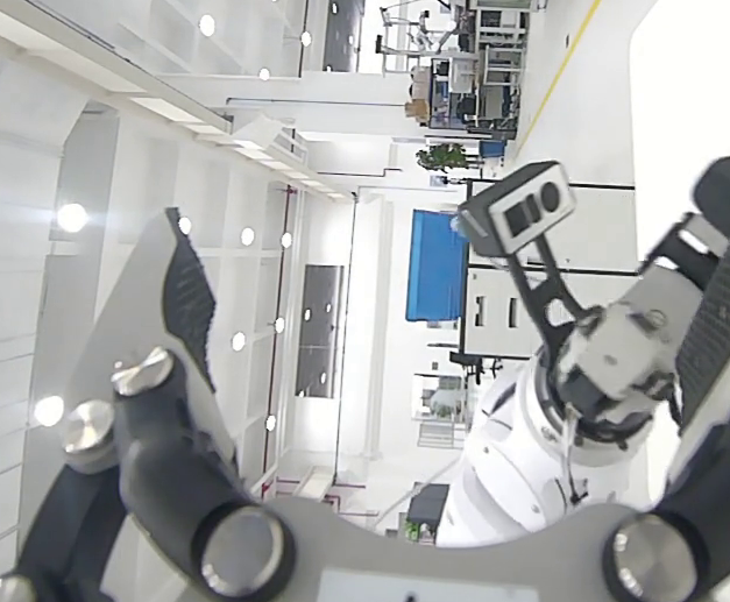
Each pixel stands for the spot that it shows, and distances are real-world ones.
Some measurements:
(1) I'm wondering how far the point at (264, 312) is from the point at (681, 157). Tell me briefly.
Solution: approx 7.65 metres
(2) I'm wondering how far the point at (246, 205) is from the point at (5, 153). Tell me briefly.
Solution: approx 3.55 metres
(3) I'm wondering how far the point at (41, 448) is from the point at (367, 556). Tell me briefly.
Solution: approx 5.74 metres
